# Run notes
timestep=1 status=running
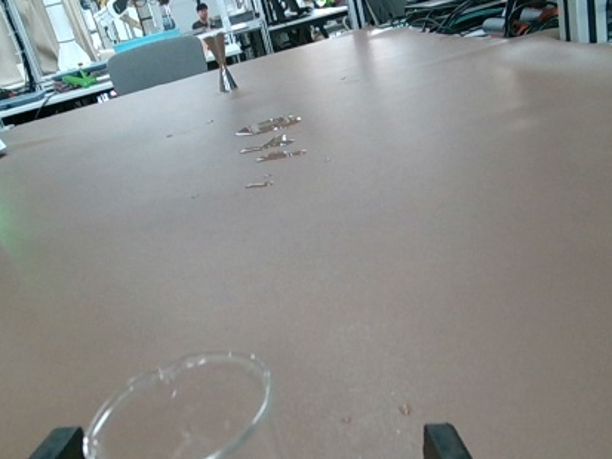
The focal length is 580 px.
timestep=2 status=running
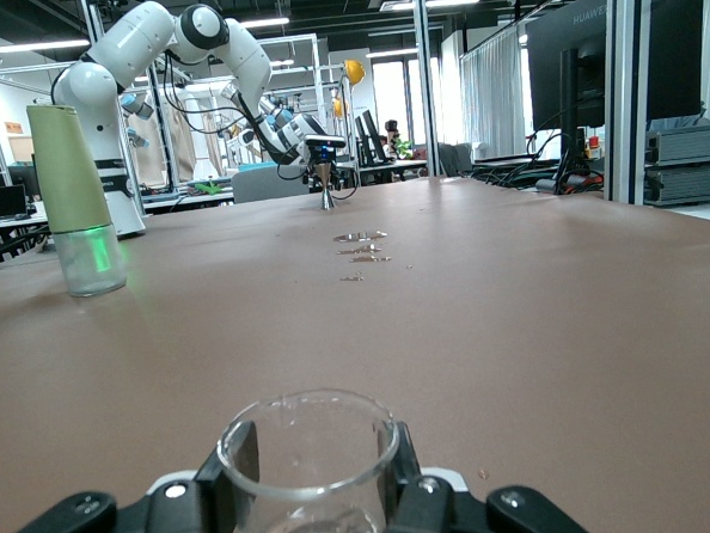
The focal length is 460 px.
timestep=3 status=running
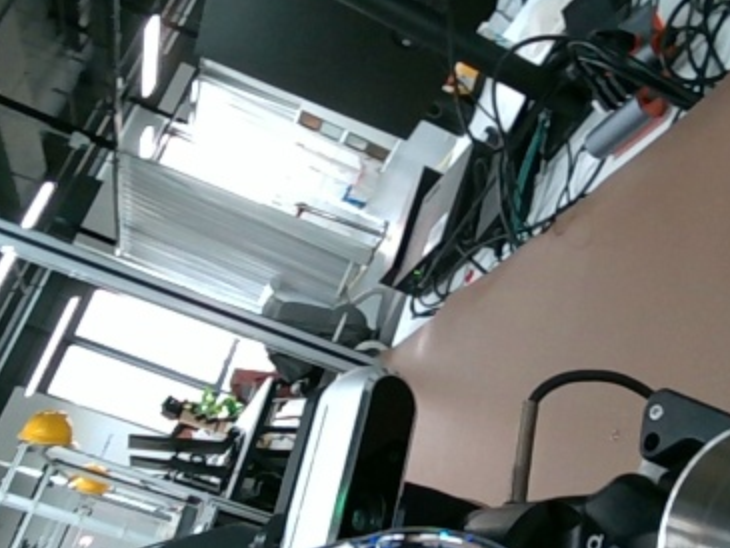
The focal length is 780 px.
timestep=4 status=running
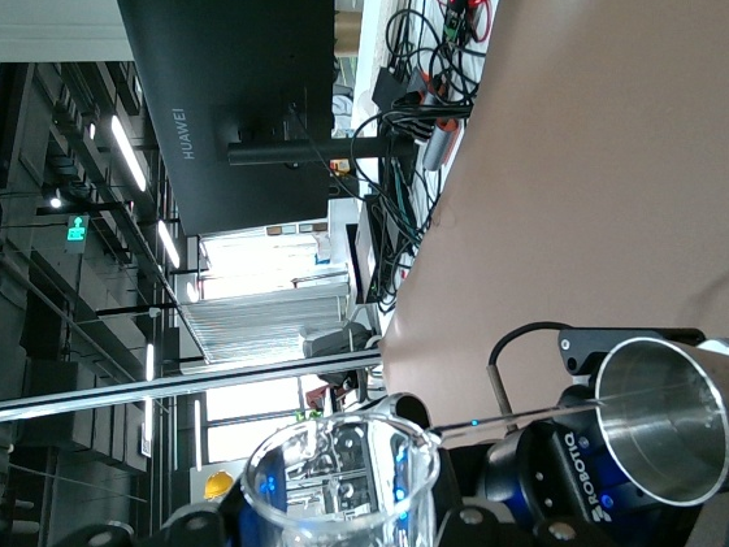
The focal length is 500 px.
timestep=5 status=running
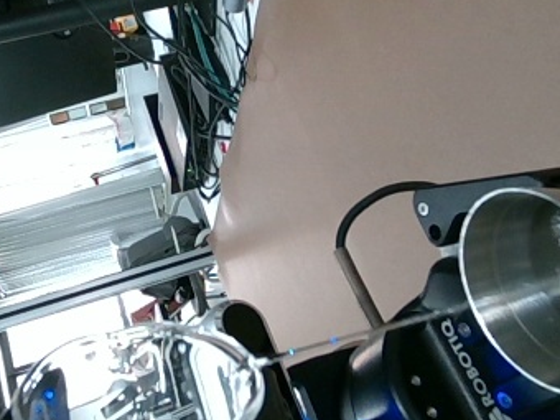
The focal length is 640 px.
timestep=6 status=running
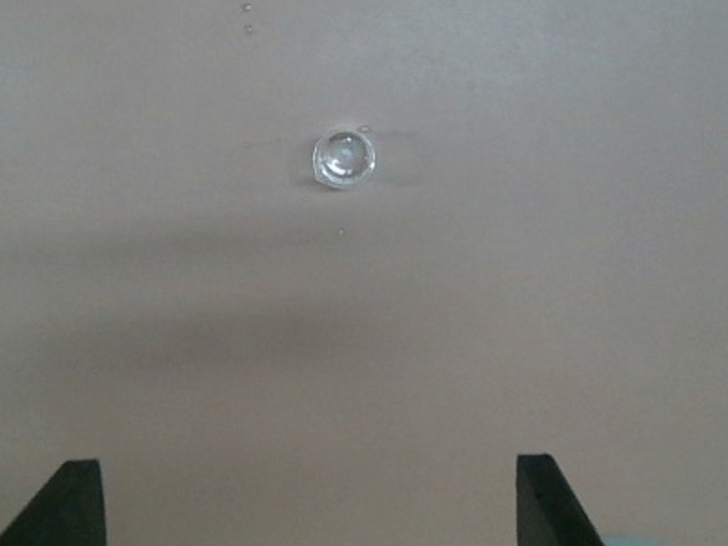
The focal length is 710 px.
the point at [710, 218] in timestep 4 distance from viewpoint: 11.5 inches.
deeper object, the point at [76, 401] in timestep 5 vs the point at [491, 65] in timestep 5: The point at [491, 65] in timestep 5.
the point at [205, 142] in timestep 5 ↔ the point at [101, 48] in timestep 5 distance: 9.5 inches.
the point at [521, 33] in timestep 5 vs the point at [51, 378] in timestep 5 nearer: The point at [51, 378] in timestep 5.
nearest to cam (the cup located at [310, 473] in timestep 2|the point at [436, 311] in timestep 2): The cup located at [310, 473] in timestep 2.
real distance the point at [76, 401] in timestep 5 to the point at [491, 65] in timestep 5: 12.4 inches.
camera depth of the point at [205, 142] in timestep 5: 43.7 inches.
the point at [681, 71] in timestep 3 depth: 27.1 inches.
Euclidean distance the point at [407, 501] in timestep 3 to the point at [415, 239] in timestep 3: 41.1 inches.
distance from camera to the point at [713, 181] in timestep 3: 20.9 inches.
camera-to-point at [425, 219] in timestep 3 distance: 50.8 inches.
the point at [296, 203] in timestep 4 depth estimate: 43.1 inches.
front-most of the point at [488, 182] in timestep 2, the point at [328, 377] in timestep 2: The point at [328, 377] in timestep 2.
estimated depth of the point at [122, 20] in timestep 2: 42.6 inches.
